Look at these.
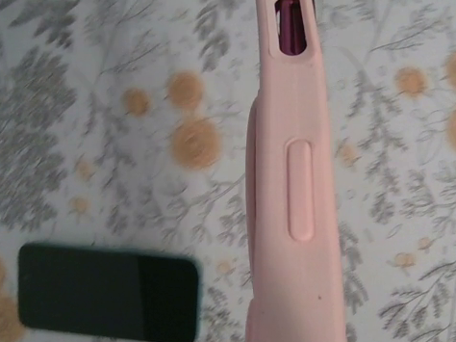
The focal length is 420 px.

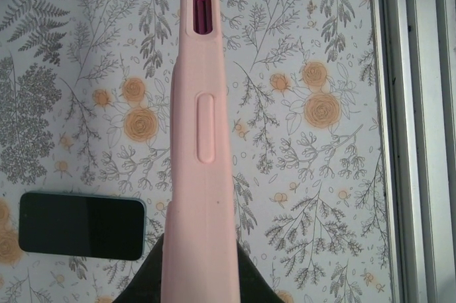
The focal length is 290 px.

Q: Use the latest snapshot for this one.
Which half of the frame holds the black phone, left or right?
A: Left.
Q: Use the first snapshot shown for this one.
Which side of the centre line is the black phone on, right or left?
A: Left.
